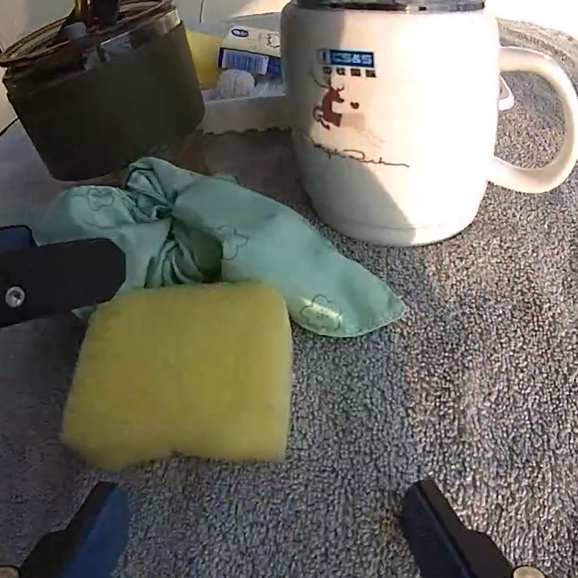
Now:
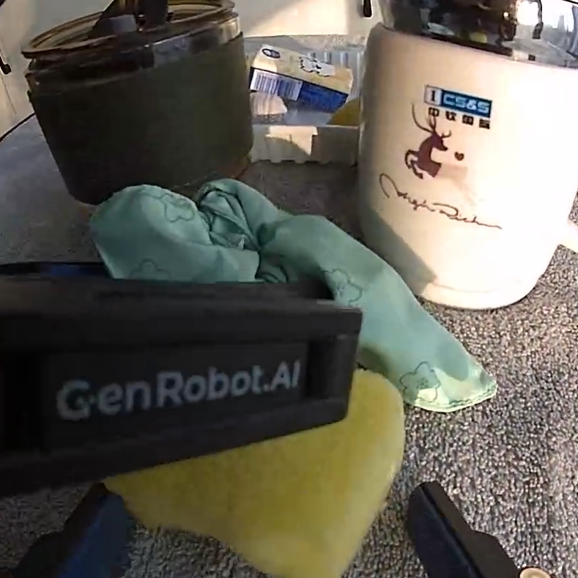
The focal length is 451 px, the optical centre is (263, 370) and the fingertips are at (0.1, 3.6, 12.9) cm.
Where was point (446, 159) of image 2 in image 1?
[344, 109]
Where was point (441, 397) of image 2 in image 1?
[346, 324]
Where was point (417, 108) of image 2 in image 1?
[315, 69]
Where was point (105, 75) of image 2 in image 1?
[61, 76]
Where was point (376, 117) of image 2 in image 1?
[291, 82]
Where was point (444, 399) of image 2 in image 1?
[349, 325]
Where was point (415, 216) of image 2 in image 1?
[331, 164]
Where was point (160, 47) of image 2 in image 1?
[106, 46]
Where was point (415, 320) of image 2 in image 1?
[316, 257]
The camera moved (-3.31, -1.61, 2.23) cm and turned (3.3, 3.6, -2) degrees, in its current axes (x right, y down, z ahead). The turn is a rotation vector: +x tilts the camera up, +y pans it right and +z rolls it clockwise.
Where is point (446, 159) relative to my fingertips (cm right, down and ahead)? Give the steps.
In image 1: (344, 109)
Lens distortion: too large to triangulate
Estimated depth: about 11.8 cm
Right of the camera: about 5.6 cm
Down from the camera: about -6.4 cm
Offset = (right, down, depth) - fingertips = (5.6, -6.4, 11.8) - (0.1, 3.6, 12.9) = (5.5, -10.0, -1.1) cm
Between the fingers? no
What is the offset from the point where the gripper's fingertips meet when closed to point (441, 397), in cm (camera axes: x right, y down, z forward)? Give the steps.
In image 1: (346, 324)
Lens distortion: small
With the camera's turn undone = (346, 324) rotated by (-3.3, -3.6, 2) degrees = (318, 353)
Shift in x = 318 - 441 = -123 px
Pixels from centre = 318 - 263 = 55 px
Depth = (focal length * move right - pixels from centre * move ahead) / shift = (451 * (-3.31) - 55 * 2.23) / (-123) = (-1492.81 - 122.65) / (-123) = -1615.46 / (-123) = 13.1 cm
Right of the camera: about 5.5 cm
Down from the camera: about 0.8 cm
Offset = (right, down, depth) - fingertips = (5.5, 0.8, 13.1) - (0.1, 3.6, 12.9) = (5.4, -2.8, 0.2) cm
Between the fingers? no
